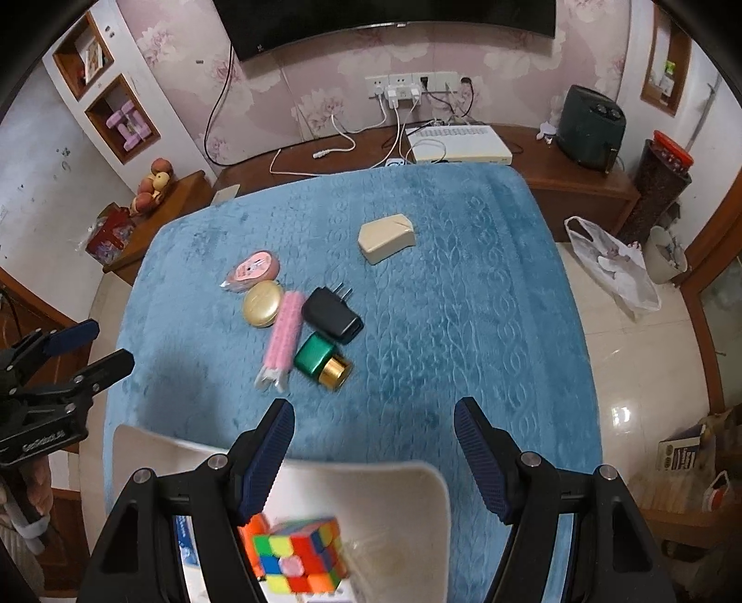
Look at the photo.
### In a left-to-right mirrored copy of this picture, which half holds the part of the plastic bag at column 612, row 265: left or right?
Left

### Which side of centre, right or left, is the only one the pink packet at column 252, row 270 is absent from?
Right

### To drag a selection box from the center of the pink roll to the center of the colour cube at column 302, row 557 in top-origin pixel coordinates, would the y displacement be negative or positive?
Positive

